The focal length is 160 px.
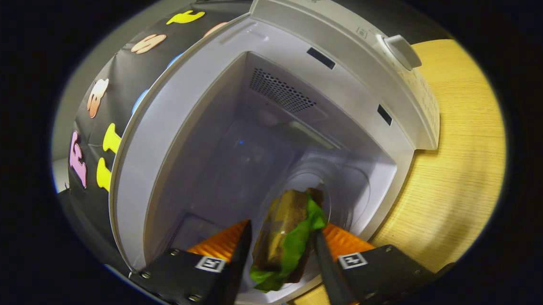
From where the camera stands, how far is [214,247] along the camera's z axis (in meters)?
0.078

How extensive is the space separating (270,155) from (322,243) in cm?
26.9

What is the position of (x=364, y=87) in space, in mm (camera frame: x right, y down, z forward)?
(80, -66, 107)

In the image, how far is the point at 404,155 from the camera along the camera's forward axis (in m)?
0.131

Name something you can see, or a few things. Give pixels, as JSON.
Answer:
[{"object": "light wooden table", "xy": [456, 172]}, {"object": "round turntable", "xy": [346, 191]}, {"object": "food", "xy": [288, 217]}, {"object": "white microwave", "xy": [346, 49]}, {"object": "round knob", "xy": [401, 51]}]

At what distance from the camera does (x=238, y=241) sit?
0.091 metres

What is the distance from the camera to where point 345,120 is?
0.387 ft

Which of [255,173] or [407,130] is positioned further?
[255,173]

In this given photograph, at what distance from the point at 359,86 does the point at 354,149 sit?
88 millimetres

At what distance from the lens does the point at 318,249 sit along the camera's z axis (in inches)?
3.04

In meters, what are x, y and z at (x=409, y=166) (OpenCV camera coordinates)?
(0.170, 0.018, 0.136)

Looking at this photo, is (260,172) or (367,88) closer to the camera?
(367,88)

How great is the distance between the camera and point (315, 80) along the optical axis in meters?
0.097

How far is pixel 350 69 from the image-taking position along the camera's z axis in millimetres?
100

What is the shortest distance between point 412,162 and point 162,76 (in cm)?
26.6

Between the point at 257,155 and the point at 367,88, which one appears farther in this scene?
the point at 257,155

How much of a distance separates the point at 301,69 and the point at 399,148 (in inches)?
5.34

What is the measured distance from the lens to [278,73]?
0.100m
